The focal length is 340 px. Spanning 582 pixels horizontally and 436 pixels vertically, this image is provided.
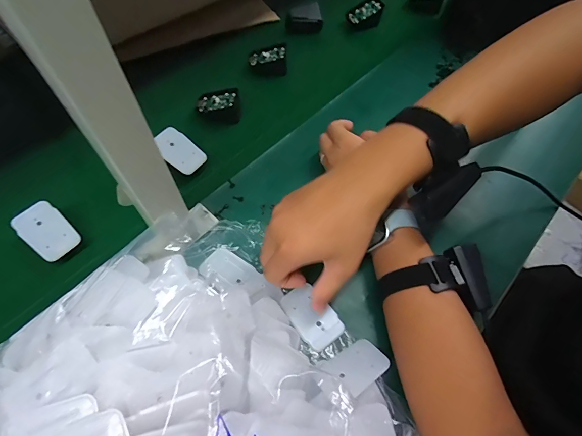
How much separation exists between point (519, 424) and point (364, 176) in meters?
0.23

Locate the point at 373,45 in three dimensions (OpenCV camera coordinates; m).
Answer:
(0.166, -0.347, 0.685)

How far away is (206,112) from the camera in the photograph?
52.0 centimetres

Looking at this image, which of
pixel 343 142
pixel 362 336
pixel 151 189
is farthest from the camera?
pixel 343 142

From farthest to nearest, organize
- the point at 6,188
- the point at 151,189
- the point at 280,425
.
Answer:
the point at 6,188, the point at 151,189, the point at 280,425

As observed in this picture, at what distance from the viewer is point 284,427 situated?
279 millimetres

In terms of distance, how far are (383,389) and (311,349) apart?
0.08 m

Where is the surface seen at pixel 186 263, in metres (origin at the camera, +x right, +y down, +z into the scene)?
(-0.120, 0.052, 0.390)

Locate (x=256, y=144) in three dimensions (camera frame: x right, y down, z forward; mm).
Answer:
(-64, -137, 632)

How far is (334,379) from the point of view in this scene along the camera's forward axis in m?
0.33

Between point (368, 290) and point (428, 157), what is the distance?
0.17 m

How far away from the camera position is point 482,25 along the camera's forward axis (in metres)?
0.70

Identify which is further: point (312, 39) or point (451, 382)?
point (312, 39)

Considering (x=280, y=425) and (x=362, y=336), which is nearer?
(x=280, y=425)

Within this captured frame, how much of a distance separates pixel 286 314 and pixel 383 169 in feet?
0.60

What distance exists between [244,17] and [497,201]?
0.58 meters

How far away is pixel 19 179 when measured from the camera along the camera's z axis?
106.6cm

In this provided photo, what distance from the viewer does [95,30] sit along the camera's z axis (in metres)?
0.20

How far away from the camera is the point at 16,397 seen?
26.4 cm

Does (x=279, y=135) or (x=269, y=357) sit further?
(x=279, y=135)

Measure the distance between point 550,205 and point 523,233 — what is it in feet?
0.17

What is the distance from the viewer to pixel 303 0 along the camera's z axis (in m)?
1.42

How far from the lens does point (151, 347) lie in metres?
0.29
